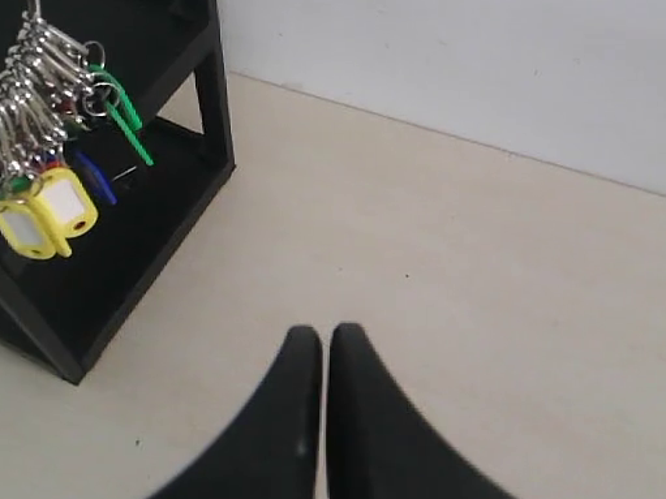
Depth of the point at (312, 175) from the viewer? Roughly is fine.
59 cm
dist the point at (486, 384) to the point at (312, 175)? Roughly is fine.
23 cm
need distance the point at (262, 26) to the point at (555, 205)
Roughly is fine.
31 cm
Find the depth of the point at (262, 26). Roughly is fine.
58 cm
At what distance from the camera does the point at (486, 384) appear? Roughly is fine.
50 cm
